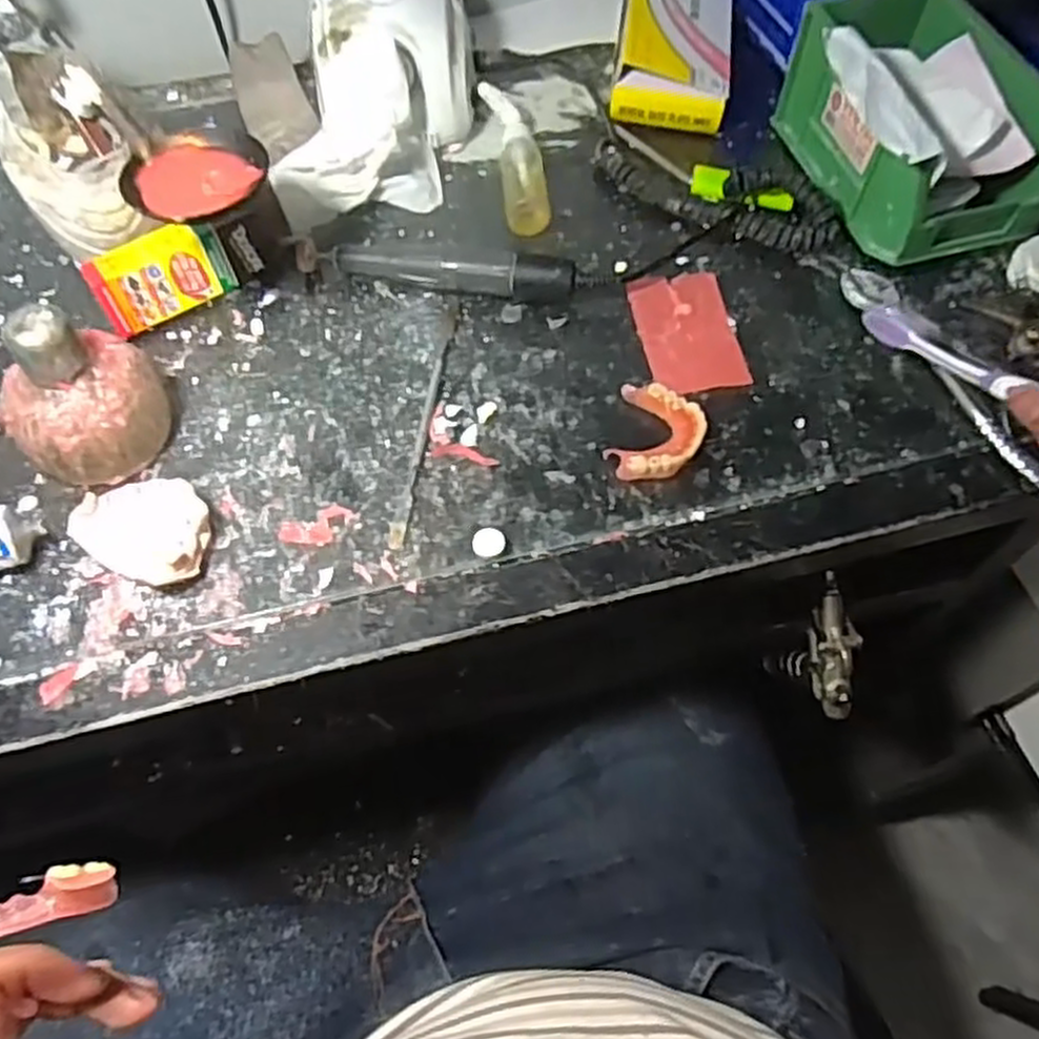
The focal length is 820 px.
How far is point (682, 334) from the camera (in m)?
0.495
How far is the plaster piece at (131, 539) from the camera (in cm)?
41.8
